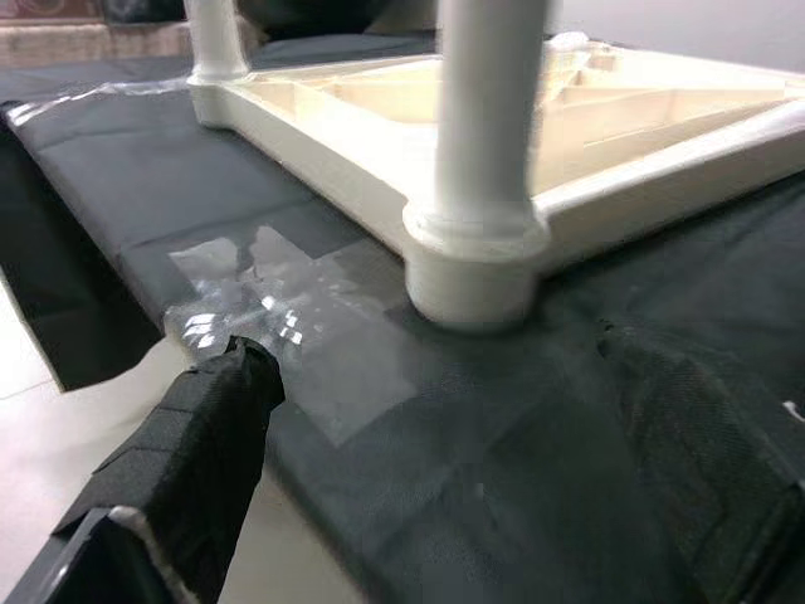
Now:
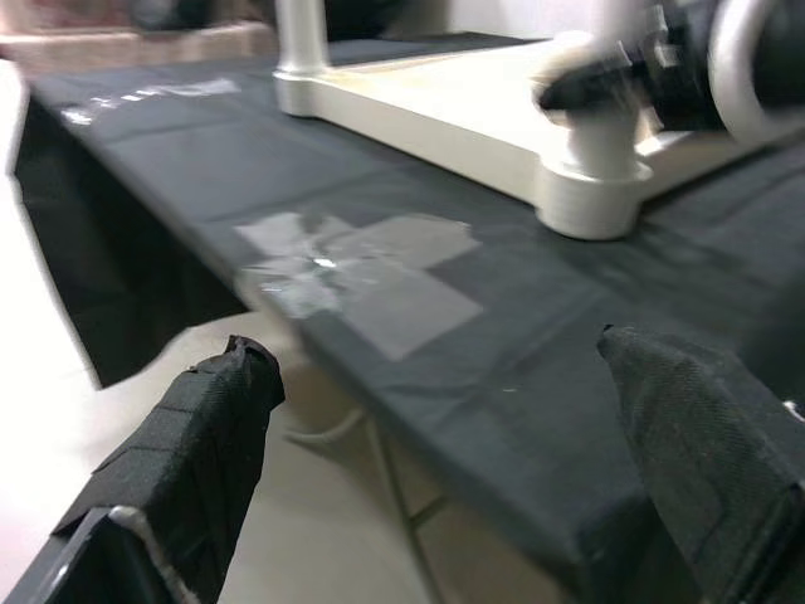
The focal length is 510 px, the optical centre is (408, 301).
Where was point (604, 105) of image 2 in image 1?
moved
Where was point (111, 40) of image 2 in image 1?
[76, 32]
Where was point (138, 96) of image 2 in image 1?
[90, 94]
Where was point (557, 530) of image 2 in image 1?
out of view
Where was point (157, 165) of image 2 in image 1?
[94, 176]
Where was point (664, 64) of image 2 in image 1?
moved
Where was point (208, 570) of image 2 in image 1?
on the gripper
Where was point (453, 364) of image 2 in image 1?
[411, 450]
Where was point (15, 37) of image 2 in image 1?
out of view
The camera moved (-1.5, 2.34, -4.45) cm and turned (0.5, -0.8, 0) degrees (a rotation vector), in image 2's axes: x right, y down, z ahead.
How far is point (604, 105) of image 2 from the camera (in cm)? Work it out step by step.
Match in image 1: it moved, so can't triangulate
Depth by eye ~ 25.3 cm
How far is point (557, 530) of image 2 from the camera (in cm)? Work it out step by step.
Match in image 1: out of view, so can't triangulate
Depth by eye ~ 14.6 cm
